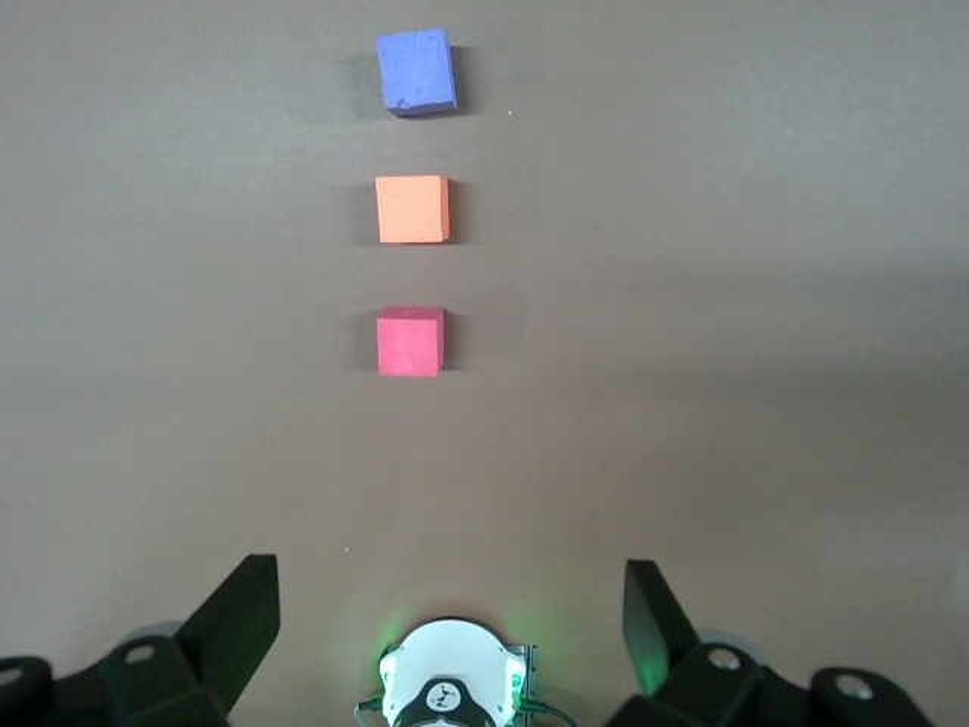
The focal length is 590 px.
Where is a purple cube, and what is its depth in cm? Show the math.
Location: (417, 71)
Opposite edges: (380, 78), (453, 68)
Span in pixels = sqrt((453 - 380)^2 + (78 - 68)^2) = 74 px
Real span ≈ 6.6 cm
Depth = focal length * real span / span in pixels = 590 * 6.6 / 74 = 52.6 cm
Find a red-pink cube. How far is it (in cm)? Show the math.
Location: (411, 341)
Opposite edges: (377, 341), (444, 341)
Span in pixels = 444 - 377 = 67 px
Real span ≈ 6.7 cm
Depth = focal length * real span / span in pixels = 590 * 6.7 / 67 = 59.0 cm
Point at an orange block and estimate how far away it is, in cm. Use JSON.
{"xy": [414, 209], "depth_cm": 54.1}
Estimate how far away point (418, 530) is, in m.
0.716
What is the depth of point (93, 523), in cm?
72.5
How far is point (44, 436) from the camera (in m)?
0.692
